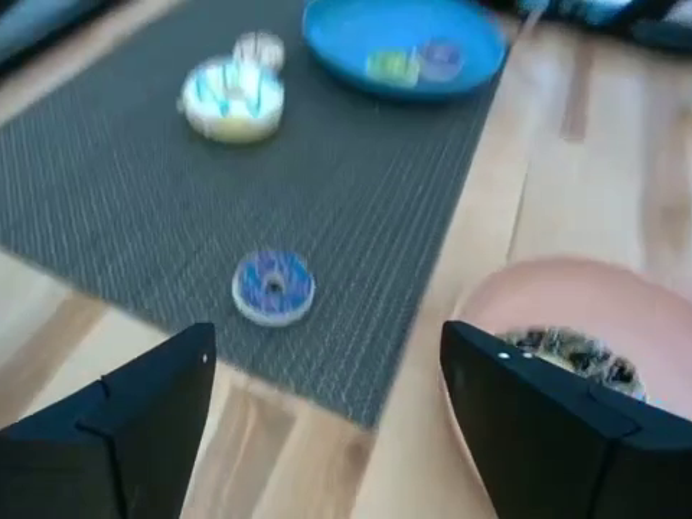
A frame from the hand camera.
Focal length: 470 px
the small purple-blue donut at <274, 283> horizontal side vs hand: left
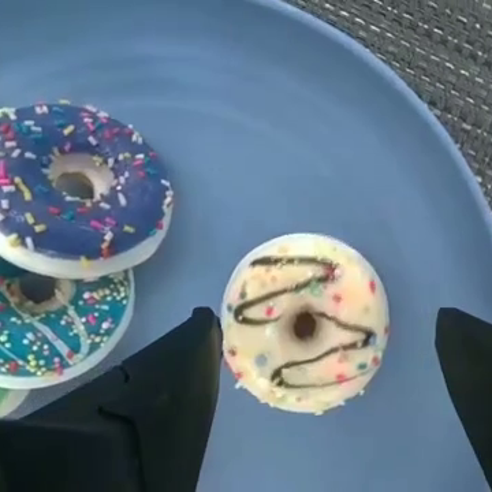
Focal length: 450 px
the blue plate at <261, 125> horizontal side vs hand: left
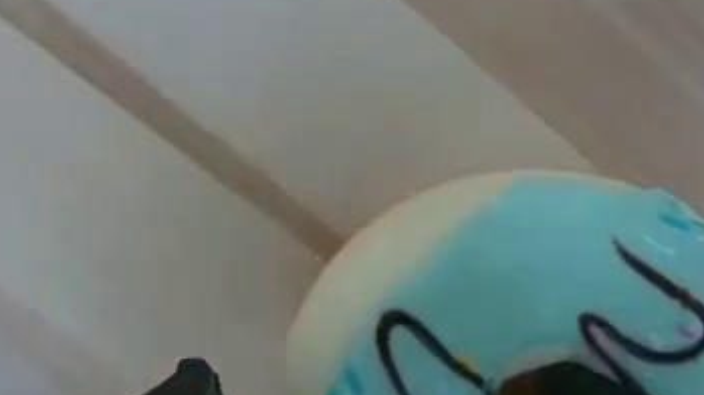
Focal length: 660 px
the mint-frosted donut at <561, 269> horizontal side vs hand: right
